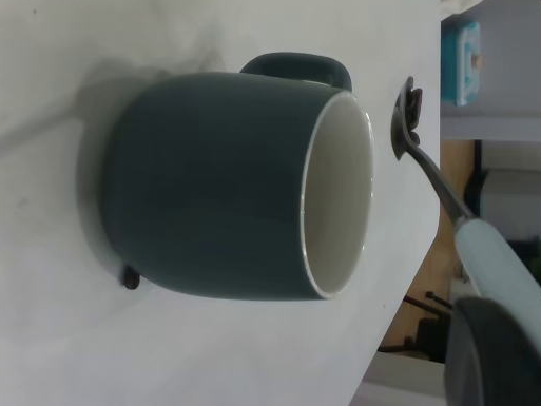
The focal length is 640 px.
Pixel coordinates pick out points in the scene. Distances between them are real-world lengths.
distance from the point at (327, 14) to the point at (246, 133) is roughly 10.5 inches
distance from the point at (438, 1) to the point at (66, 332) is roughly 25.6 inches
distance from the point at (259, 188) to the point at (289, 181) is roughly 0.4 inches
